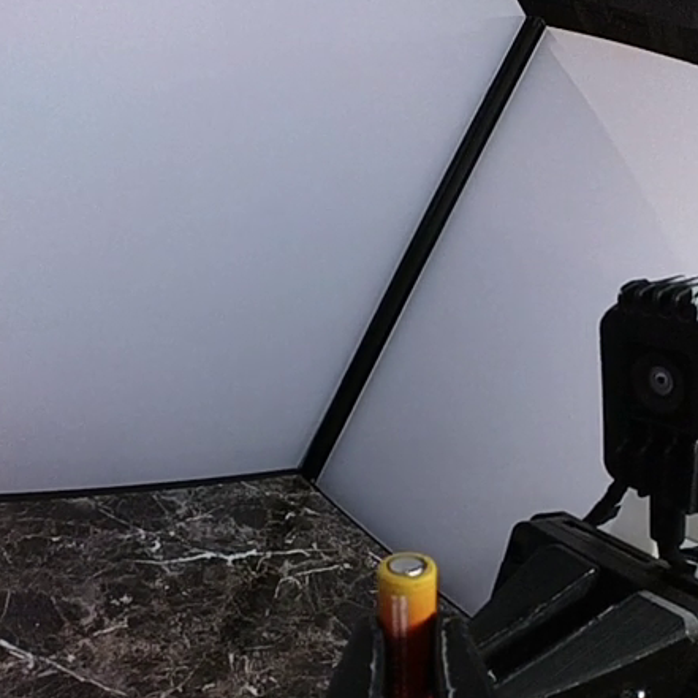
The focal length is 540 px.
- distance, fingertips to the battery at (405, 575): 1.7 centimeters
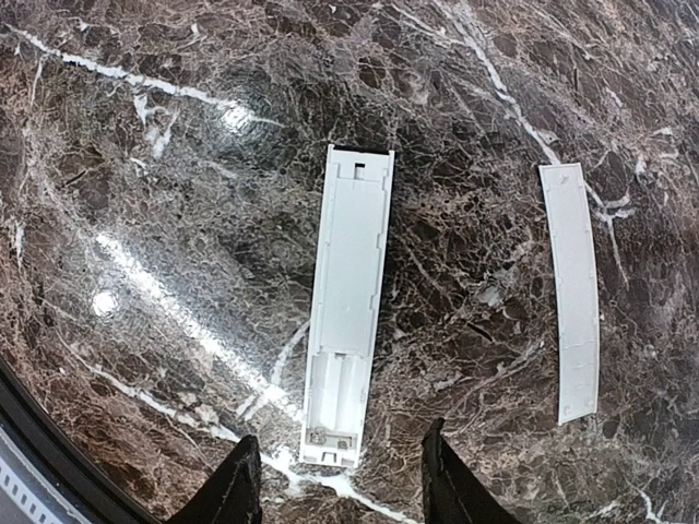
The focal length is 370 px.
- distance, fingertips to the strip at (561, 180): 17.6 centimeters
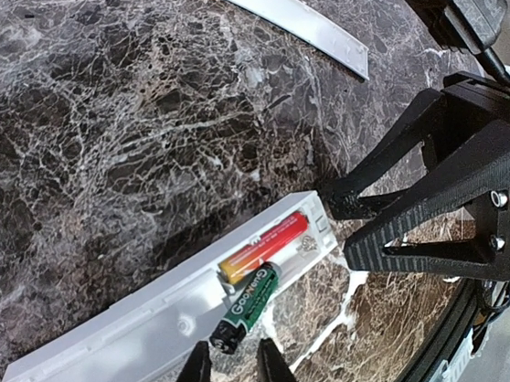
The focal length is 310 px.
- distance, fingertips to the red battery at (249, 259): 3.8 centimeters
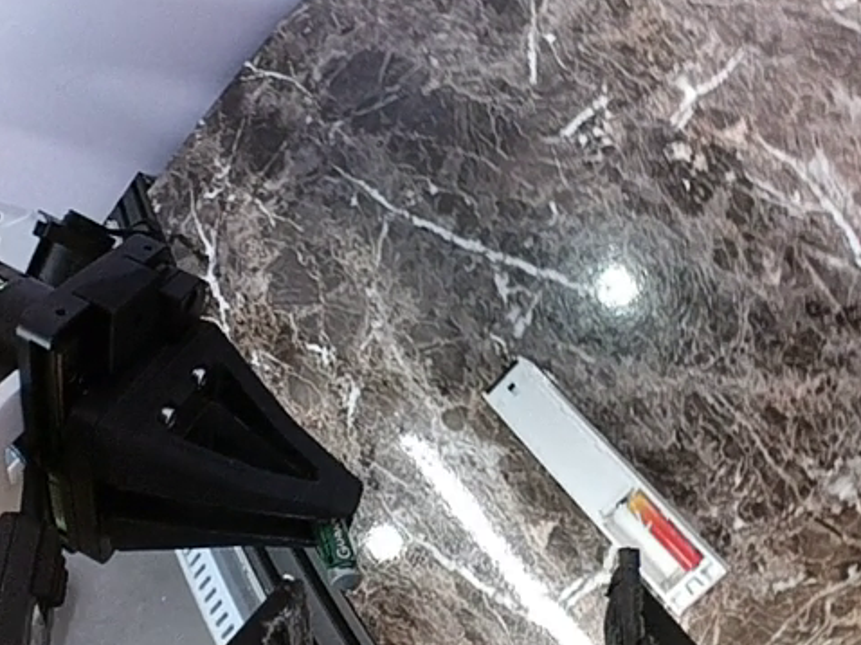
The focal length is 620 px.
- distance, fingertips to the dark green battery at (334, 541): 8.6 centimeters
